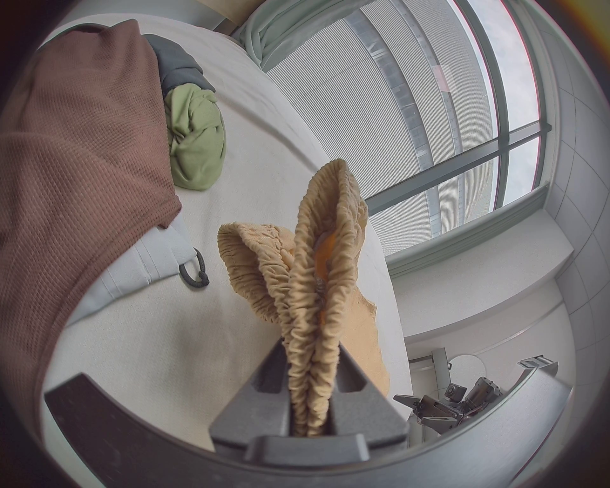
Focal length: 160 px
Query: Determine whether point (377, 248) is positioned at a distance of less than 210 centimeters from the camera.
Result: yes
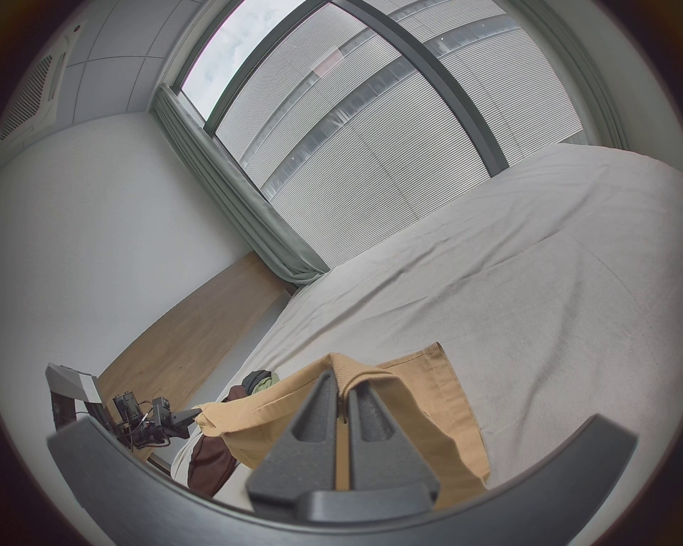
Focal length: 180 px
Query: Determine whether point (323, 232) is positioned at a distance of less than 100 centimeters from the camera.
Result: no
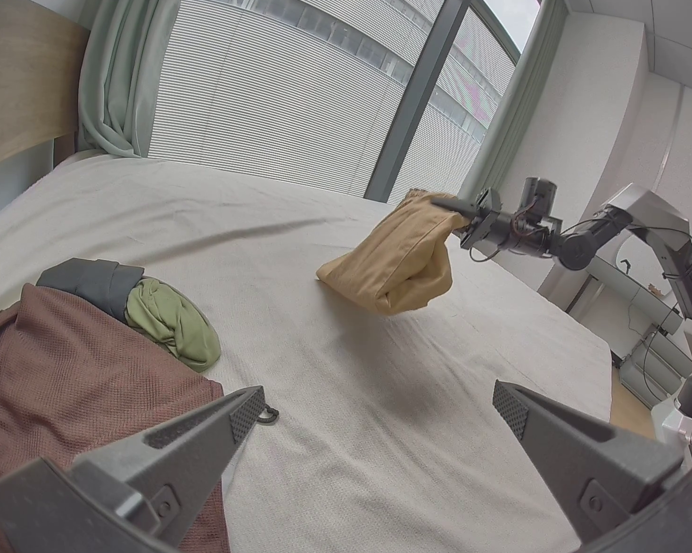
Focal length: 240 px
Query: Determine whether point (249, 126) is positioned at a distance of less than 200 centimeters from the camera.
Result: yes
